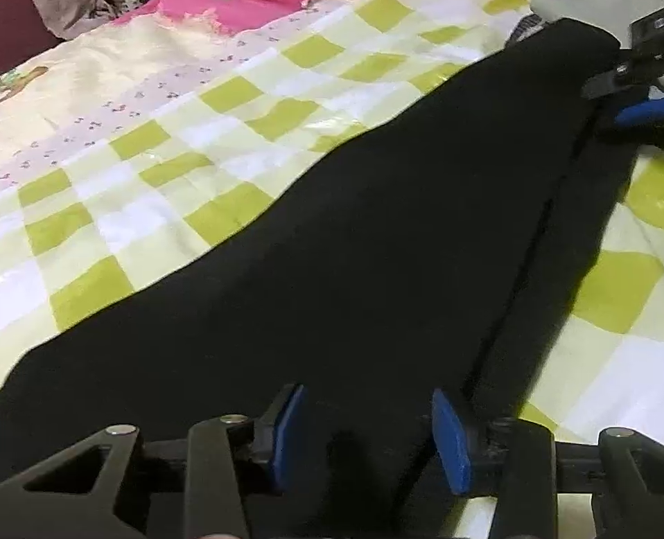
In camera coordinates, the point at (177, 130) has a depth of 50.4 cm.
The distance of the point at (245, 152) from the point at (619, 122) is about 29.7 cm.
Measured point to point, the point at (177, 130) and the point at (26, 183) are 17.3 cm apart.
